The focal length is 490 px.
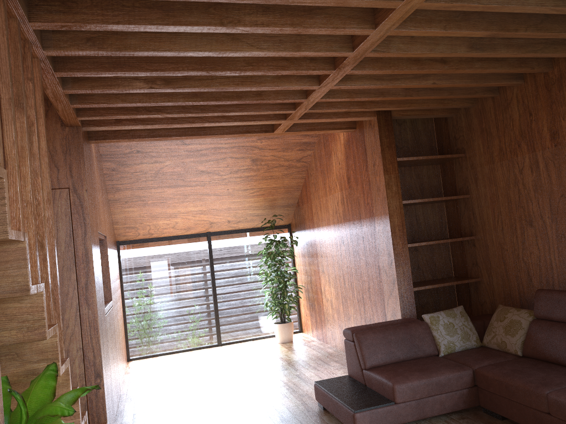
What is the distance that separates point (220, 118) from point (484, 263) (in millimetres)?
2611

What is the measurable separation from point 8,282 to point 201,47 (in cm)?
147

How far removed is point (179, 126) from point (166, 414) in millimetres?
2345

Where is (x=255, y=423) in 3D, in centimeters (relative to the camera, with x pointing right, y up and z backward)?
(-26, -153, -358)

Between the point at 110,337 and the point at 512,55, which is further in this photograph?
the point at 110,337

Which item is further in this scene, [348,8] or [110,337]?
[110,337]

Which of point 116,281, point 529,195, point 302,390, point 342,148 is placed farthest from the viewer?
point 116,281

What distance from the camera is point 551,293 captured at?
11.1 feet

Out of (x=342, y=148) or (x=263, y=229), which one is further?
(x=263, y=229)

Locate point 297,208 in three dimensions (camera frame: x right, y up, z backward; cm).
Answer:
(9, 8, -668)

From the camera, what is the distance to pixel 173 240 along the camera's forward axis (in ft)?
21.7

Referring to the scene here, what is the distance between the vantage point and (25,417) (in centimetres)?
151

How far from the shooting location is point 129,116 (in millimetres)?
3439

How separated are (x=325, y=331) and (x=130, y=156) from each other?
3084 mm

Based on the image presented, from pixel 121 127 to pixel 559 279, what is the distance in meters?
3.43

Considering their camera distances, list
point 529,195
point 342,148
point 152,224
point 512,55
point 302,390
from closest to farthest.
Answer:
point 512,55
point 529,195
point 302,390
point 342,148
point 152,224

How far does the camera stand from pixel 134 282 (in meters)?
6.44

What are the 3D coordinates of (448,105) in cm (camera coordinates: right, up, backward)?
(134, 93, -418)

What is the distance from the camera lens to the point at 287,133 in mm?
4524

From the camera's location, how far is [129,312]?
639cm

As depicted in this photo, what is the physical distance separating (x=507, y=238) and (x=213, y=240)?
396 centimetres

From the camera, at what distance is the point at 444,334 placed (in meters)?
3.79

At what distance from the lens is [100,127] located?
364 cm
